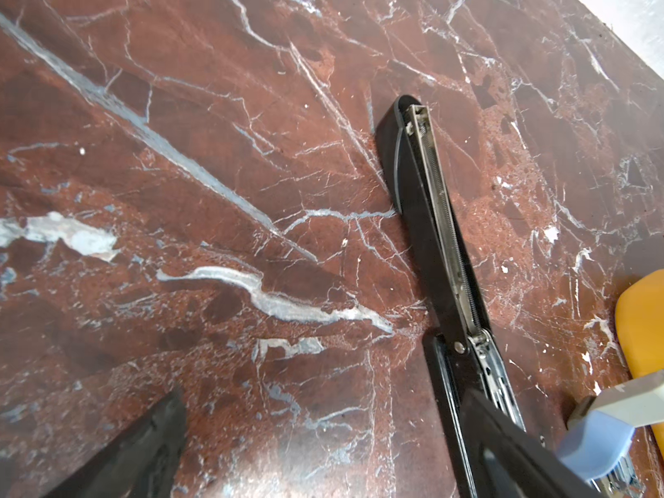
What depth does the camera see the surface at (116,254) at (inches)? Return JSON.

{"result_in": 4.6}

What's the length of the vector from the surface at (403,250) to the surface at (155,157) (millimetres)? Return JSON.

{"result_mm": 148}

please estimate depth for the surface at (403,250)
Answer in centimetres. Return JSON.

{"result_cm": 18.4}

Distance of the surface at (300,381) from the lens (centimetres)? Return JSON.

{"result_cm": 14.0}

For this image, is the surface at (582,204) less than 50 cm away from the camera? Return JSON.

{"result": true}

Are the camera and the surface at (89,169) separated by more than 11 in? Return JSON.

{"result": false}

